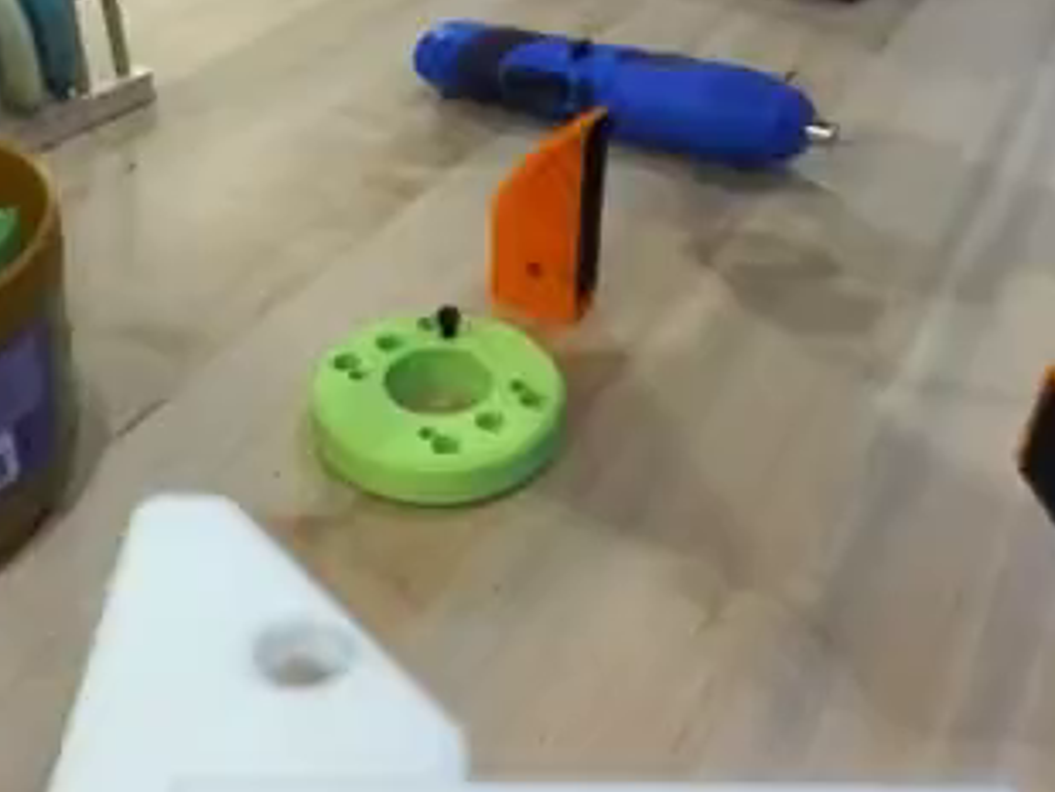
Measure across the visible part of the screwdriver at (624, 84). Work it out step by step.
True span: about 4.0 cm
Edges: (614, 133), (632, 49)
Span in the image = sqrt((632 - 614)^2 + (133 - 49)^2) = 86 px
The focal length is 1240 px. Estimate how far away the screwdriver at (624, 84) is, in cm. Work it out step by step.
Distance from the camera = focal length * true span / span in the image = 1240 * 4.0 / 86 = 57.7 cm
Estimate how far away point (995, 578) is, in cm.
38.7
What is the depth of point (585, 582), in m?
0.385
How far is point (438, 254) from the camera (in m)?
0.535
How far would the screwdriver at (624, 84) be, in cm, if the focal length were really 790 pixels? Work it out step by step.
Distance from the camera = focal length * true span / span in the image = 790 * 4.0 / 86 = 36.7 cm
